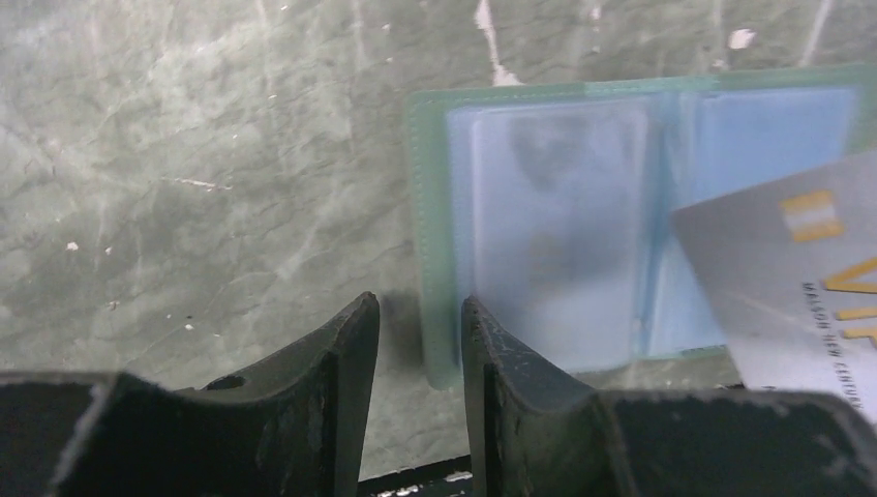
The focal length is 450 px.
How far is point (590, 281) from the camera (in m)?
0.164
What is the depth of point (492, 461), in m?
0.069
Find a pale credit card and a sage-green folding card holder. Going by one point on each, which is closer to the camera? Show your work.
Pale credit card: at (778, 240), depth ≈ 10.3 cm
Sage-green folding card holder: at (640, 147), depth ≈ 15.2 cm
Depths: 10.3 < 15.2
Closer: pale credit card
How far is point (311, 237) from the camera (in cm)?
15.3
